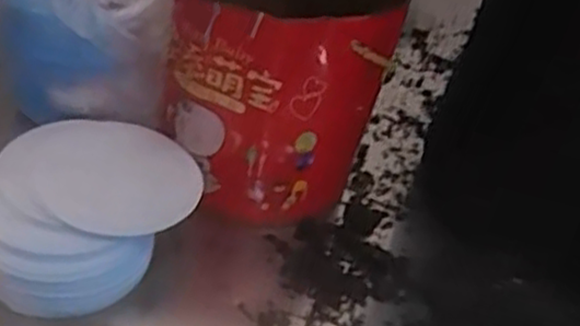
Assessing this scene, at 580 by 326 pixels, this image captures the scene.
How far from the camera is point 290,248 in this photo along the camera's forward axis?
0.609 m

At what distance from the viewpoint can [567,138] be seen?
660 mm

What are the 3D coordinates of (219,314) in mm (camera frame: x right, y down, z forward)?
(-49, 104, 551)

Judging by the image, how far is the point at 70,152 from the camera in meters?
0.575

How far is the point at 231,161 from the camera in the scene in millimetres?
588

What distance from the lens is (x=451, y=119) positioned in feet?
2.396

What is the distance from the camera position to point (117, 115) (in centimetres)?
62.4

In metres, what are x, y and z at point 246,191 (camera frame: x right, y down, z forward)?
(-0.033, 0.022, 0.603)

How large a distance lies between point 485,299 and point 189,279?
22.1 centimetres

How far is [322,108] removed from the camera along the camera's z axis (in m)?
0.568

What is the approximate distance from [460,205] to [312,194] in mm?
143

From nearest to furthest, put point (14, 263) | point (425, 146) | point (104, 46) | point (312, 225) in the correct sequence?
1. point (14, 263)
2. point (104, 46)
3. point (312, 225)
4. point (425, 146)

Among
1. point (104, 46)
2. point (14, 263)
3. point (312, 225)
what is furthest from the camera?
point (312, 225)

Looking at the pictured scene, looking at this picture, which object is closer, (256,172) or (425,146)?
(256,172)

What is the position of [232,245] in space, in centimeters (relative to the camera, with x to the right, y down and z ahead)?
(-4.4, 6.2, 60.3)

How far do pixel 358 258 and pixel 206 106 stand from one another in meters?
0.166

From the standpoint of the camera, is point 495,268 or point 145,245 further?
point 495,268

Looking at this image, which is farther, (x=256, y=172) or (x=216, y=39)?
(x=256, y=172)

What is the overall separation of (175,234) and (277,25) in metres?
0.187

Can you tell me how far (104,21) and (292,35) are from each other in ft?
0.449

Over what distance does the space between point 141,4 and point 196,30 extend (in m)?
0.098

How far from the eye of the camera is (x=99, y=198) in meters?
0.547

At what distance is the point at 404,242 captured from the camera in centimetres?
64.4
